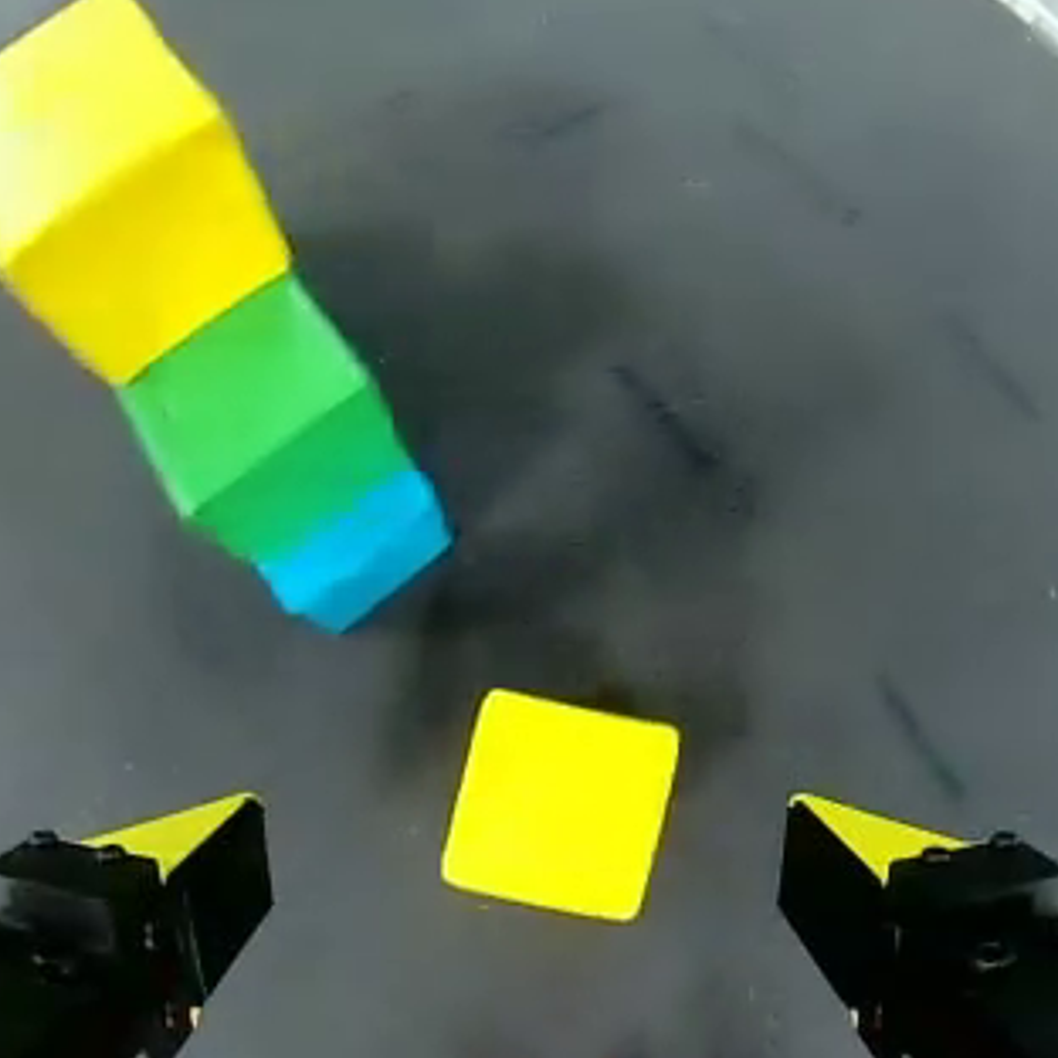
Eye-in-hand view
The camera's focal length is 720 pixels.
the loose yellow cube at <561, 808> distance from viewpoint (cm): 10.0
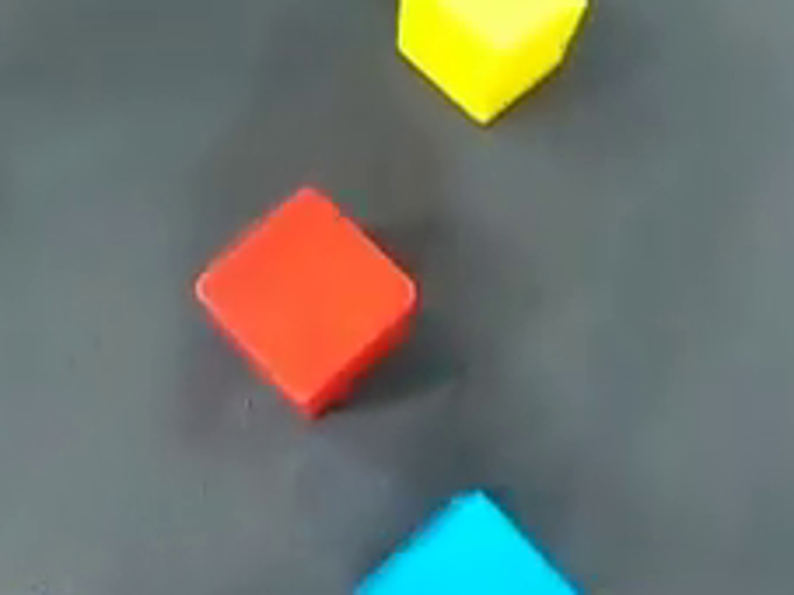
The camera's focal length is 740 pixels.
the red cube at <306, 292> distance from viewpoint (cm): 13.2
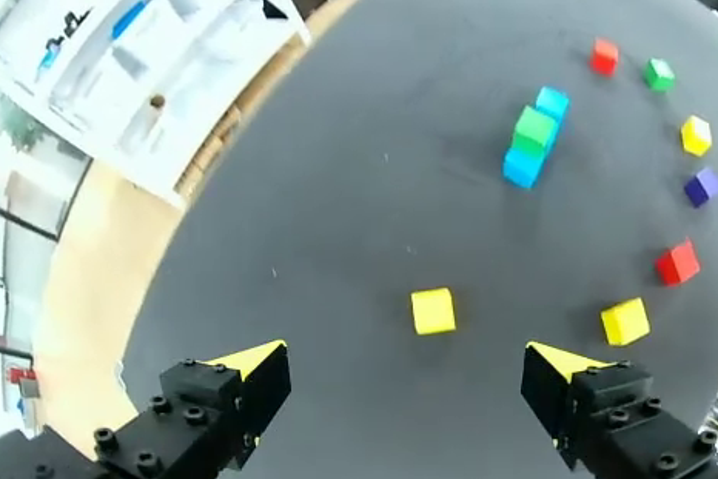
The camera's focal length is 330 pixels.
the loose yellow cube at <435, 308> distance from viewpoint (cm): 25.3
